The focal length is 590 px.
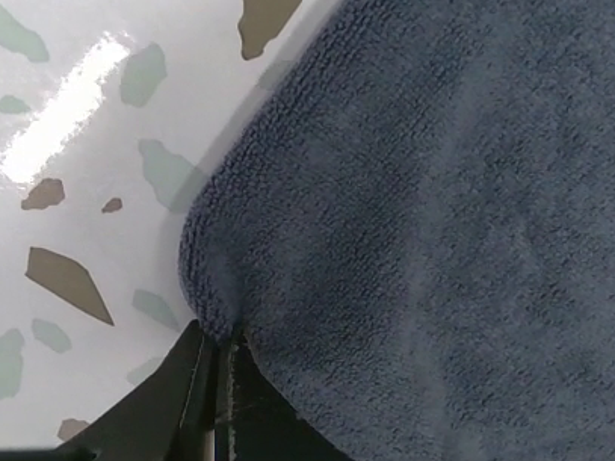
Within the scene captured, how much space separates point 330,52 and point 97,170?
0.06 meters

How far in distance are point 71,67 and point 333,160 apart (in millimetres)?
60

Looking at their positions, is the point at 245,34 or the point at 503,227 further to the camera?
the point at 503,227

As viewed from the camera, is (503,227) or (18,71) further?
(503,227)

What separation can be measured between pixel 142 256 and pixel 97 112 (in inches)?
1.40

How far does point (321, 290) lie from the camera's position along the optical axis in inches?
5.67

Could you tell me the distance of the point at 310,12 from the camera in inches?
4.86

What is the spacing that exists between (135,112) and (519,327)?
108mm

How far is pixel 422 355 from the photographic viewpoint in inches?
6.03

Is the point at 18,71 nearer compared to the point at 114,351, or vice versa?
the point at 18,71

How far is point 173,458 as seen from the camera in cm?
6.7

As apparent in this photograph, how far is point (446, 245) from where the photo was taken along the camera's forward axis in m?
0.14

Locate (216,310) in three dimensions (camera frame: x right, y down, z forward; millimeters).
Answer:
(-21, 19, 137)

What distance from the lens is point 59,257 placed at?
136 mm

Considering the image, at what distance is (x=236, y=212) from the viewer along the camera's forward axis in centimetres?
13.4

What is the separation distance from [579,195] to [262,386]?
0.304ft

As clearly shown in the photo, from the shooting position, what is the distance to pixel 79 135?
126 mm

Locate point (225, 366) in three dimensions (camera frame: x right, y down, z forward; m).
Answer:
(-0.015, 0.025, 0.107)

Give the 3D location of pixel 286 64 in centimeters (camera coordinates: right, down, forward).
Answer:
(-0.5, -3.6, 12.7)

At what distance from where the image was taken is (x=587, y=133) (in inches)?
5.51

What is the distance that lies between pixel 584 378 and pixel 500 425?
0.082 ft
